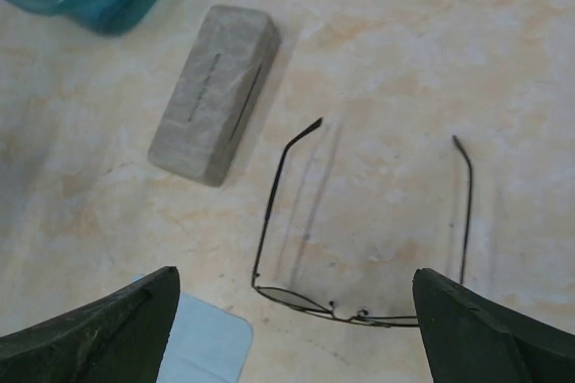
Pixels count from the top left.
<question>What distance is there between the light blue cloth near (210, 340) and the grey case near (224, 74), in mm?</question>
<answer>Approx. 228 millimeters.</answer>
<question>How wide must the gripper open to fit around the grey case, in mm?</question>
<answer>Approx. 70 millimeters.</answer>
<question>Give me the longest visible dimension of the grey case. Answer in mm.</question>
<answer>Approx. 160 millimeters.</answer>
